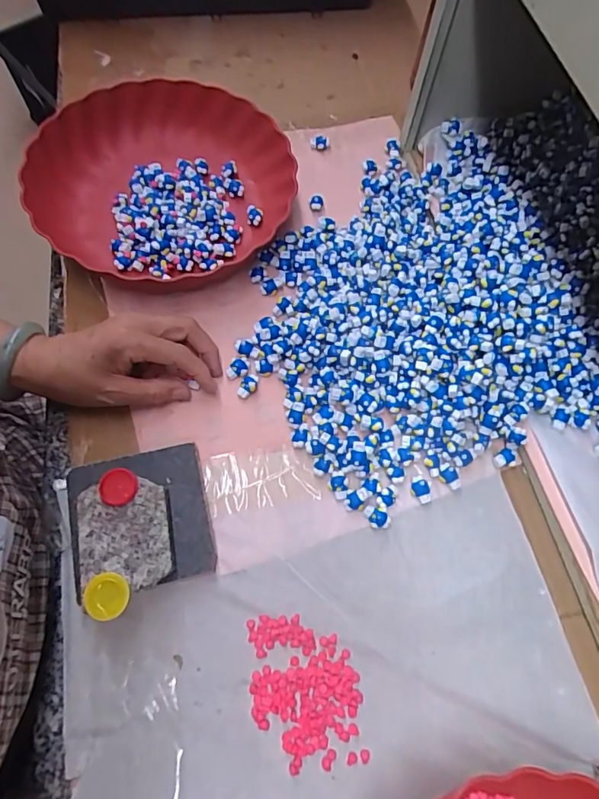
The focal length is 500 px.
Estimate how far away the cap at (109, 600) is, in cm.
32.8
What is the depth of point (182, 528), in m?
0.348
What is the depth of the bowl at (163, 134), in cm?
48.4
